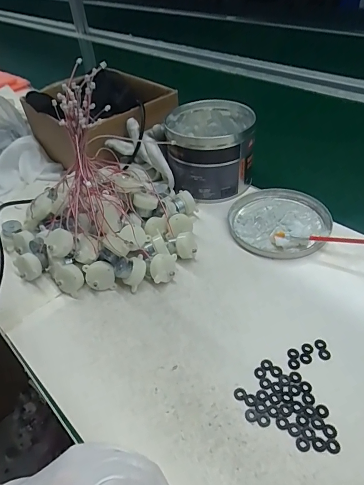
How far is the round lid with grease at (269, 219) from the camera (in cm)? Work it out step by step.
Edge pixels: (228, 223), (333, 223)
Real span ≈ 14.0 cm
Span in the image = 333 - 228 = 105 px
Focal length ≈ 350 px
Distance from the camera = focal length · real span / span in the image = 350 · 14.0 / 105 = 46.7 cm
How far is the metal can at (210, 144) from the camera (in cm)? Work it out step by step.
Edge pixels: (210, 99), (210, 202)
Real span ≈ 15.5 cm
Span in the image = 202 - 99 = 103 px
Distance from the camera = focal length · real span / span in the image = 350 · 15.5 / 103 = 52.7 cm
